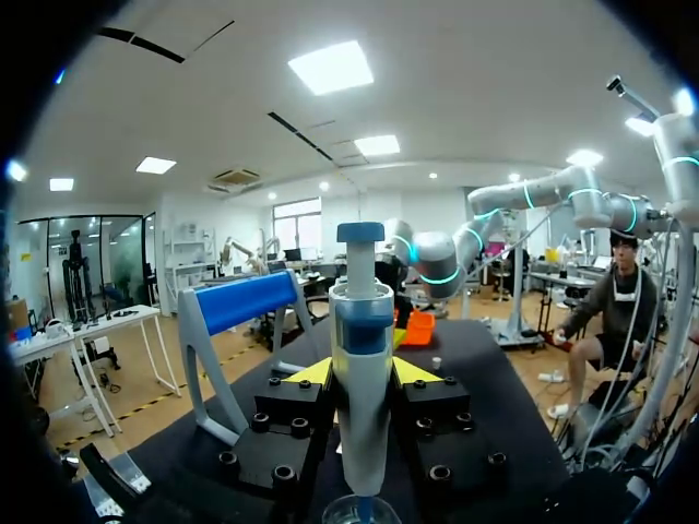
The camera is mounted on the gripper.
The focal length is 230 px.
<question>what is distance between point (199, 231) and point (441, 159)
Measure in feet. Roughly is fine.</question>
<answer>approx 17 ft</answer>
<question>Depth comparison between point (368, 112) and point (441, 159): which is farther?</question>
<answer>Point (441, 159), it's more distant.</answer>
<question>What is the true 3D distance from point (178, 346) to point (484, 152)? Measure in feet. Roughly is fine.</question>
<answer>Around 18 ft.</answer>
<question>Judging from the image, how far is point (493, 166) from point (363, 161)? Measure in feet. Roughly is fine.</question>
<answer>Roughly 8 ft.</answer>
<question>I want to know how far point (178, 346) is from the camera. Measure in feet. Roughly is fine.</question>
<answer>Its depth is about 7 ft.</answer>
<question>Between point (493, 166) and point (199, 231), which is at greater depth?</question>
<answer>Point (199, 231) is more distant.</answer>
